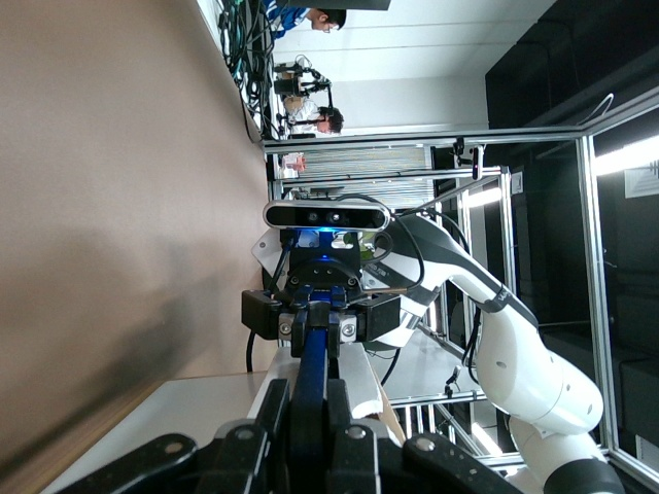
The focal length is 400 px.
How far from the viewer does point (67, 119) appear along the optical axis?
0.903 feet

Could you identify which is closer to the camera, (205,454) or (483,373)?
(205,454)

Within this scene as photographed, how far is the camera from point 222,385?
0.345 metres

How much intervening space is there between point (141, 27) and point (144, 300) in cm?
28.1

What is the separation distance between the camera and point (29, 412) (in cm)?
22.3

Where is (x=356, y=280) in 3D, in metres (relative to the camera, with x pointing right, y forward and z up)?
(0.020, 0.335, -0.024)

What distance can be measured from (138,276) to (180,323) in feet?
0.396

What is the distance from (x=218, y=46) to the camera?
787 millimetres

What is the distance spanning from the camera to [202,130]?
2.038 feet

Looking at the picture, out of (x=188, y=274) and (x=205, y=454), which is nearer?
(x=205, y=454)

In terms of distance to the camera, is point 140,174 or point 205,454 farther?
point 140,174

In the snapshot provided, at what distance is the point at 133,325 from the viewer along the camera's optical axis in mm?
353

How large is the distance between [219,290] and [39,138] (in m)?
0.442

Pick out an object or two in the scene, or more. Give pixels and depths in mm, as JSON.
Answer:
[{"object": "panel", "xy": [175, 412], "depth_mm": 290}, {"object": "handle", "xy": [314, 359], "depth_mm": 181}]

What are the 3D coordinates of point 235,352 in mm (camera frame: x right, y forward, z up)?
(-183, 746, -189)

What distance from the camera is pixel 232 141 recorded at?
2.792 feet

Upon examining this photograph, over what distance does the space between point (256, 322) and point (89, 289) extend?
12.5 cm

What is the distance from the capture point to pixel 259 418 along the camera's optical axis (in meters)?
0.130
